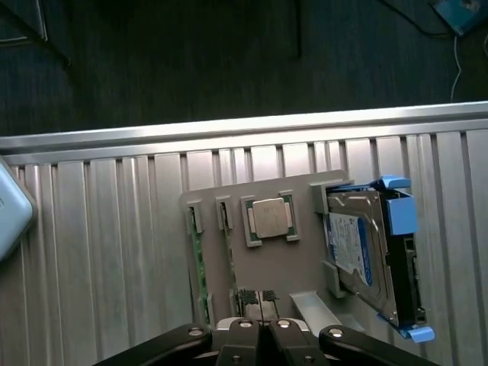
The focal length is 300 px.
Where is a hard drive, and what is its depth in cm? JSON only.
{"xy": [371, 244], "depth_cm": 23.9}
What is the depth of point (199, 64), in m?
1.242
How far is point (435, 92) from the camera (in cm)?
128.9
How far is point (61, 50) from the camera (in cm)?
122.3
